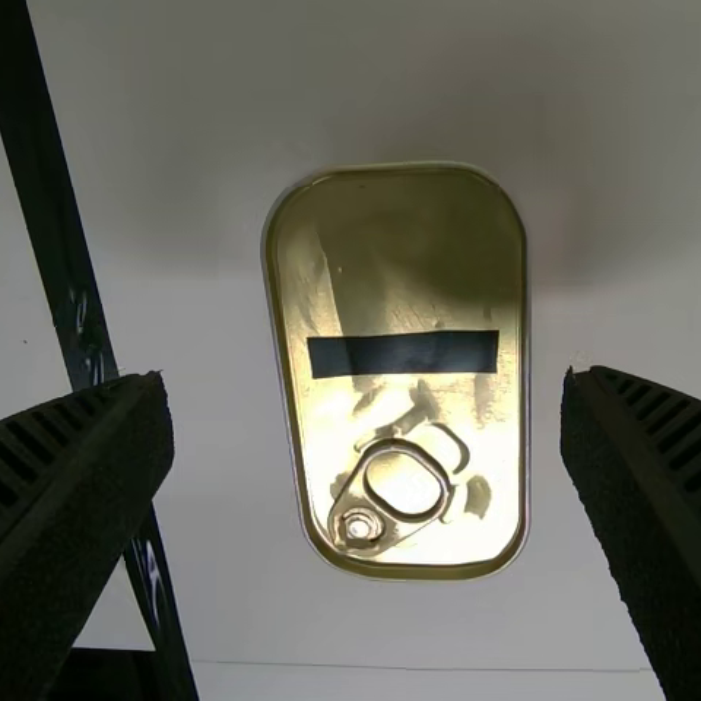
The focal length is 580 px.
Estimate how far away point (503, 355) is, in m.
0.129
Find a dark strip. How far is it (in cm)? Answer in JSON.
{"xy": [437, 351], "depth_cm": 13.0}
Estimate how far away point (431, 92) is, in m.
0.155
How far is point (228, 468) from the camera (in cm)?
19.9
